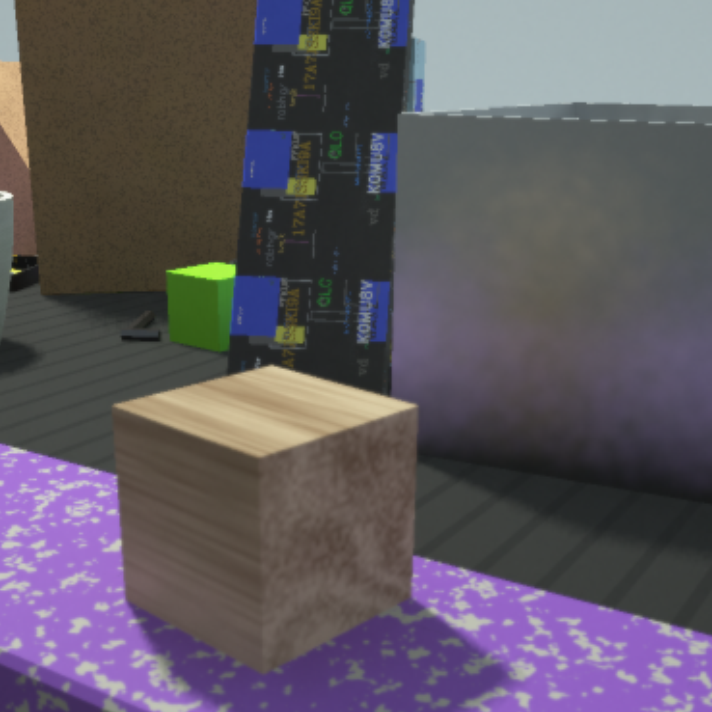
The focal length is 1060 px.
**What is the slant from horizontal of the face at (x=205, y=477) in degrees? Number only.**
90

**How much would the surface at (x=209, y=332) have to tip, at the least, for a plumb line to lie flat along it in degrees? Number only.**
0

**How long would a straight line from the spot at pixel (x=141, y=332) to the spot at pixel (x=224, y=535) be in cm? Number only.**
28.3

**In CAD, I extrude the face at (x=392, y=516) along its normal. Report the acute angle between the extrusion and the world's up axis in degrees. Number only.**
90

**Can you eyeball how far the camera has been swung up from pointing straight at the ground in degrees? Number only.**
75

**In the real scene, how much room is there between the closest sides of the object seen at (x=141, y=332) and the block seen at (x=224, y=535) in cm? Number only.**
22.2

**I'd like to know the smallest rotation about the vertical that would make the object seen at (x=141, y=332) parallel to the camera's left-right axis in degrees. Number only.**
87

